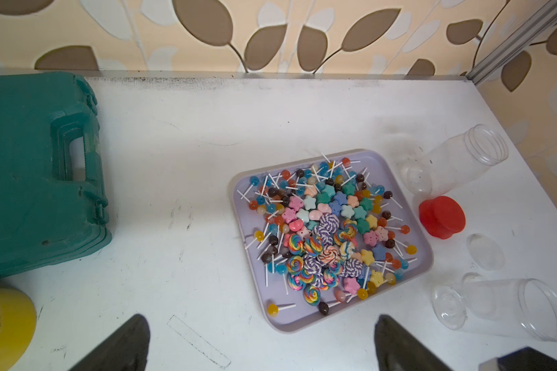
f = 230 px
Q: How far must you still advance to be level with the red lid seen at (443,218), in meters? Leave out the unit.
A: 0.278
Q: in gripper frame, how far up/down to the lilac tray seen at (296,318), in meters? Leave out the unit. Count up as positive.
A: -0.192
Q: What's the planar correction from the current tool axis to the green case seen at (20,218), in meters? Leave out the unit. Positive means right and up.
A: -0.258, -0.038
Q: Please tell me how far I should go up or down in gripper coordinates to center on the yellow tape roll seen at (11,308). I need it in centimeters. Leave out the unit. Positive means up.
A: -11.0
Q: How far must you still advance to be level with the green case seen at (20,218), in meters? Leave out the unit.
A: 0.145
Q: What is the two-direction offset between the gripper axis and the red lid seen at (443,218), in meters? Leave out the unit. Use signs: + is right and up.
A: 0.317, -0.120
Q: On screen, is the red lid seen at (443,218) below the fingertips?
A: no
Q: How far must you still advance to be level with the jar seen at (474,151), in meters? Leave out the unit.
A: 0.269
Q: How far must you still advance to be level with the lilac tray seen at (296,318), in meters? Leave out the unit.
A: 0.148
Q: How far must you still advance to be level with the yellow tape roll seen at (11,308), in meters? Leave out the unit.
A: 0.097
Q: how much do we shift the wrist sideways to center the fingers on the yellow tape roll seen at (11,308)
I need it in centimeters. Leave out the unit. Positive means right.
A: -25.7
